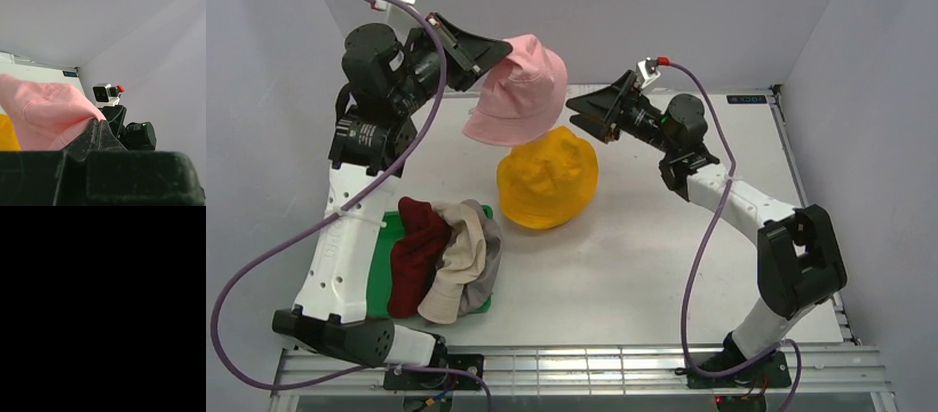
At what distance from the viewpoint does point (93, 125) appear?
12.5 cm

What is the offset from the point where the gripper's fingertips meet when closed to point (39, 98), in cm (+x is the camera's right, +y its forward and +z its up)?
(-6.2, 2.2, 2.2)

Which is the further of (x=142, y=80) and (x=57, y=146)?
(x=142, y=80)

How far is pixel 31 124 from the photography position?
16.7cm

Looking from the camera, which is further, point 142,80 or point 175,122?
point 142,80

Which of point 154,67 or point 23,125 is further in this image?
point 154,67

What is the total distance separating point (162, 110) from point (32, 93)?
73.9cm

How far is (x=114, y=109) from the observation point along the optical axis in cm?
35.3

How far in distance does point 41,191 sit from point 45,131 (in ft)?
0.468

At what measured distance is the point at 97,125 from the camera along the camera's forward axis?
125 mm

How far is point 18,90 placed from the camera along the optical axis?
170 mm

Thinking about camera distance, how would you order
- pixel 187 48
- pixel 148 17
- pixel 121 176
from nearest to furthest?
pixel 121 176, pixel 187 48, pixel 148 17

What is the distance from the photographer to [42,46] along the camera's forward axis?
2.421 ft

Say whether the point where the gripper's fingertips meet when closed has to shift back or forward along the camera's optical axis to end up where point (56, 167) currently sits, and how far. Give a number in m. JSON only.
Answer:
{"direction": "back", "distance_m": 0.112}

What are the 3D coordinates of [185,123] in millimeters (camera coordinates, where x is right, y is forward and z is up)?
(379, 761, -94)

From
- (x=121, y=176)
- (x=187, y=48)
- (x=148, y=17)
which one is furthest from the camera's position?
(x=148, y=17)

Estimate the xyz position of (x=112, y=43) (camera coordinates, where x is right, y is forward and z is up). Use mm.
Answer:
(56, 935, 327)

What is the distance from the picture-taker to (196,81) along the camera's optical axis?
2.399 ft

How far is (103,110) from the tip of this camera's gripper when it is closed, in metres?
0.233

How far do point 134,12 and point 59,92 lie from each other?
0.711 meters

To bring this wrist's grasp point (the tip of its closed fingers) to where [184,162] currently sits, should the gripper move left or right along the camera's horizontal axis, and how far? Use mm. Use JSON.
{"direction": "right", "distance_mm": 19}

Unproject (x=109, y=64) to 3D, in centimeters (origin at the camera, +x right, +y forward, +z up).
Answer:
(3.8, 96.0, 21.8)

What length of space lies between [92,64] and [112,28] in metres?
0.275

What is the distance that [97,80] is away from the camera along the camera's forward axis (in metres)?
1.008

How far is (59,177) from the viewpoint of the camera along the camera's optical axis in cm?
3.8

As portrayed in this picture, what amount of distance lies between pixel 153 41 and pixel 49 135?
79.8cm

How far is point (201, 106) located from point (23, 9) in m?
0.770
